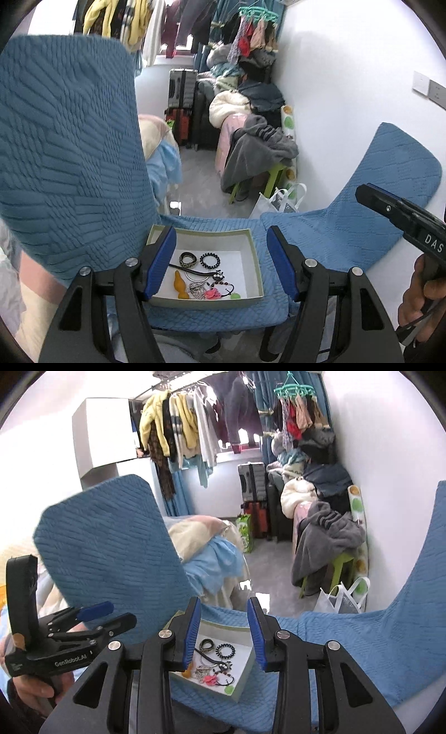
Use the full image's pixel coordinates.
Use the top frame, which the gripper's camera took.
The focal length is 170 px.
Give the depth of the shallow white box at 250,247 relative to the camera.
399 millimeters

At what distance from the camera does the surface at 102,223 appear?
204 millimeters

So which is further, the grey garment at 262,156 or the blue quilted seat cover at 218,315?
The grey garment

